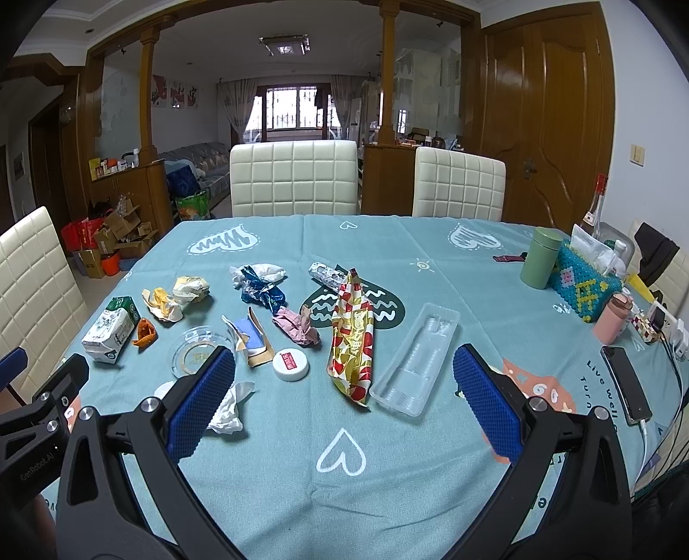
What's the depth of the spot at column 263, row 327 in this frame? Answer: 33.7 cm
I'd like the distance from the camera to the spot at column 265, row 72. Answer: 416.8 cm
Under 9.9 cm from the camera, the spot at column 246, row 464? Answer: no
In this image, is the spot at column 505, row 346 over 23 cm away from the camera? Answer: yes
